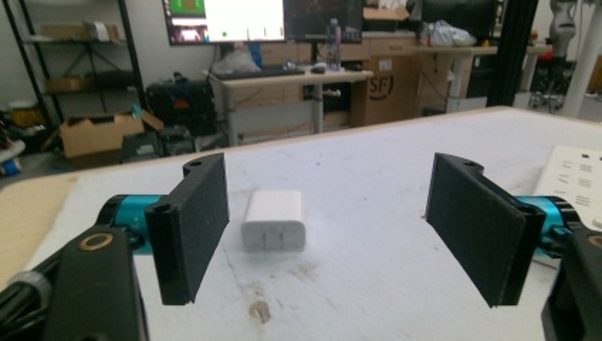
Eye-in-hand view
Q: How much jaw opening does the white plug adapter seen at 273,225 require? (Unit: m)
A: Maybe 0.042 meters.
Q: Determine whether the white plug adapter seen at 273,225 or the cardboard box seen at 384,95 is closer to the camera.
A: The nearer one is the white plug adapter.
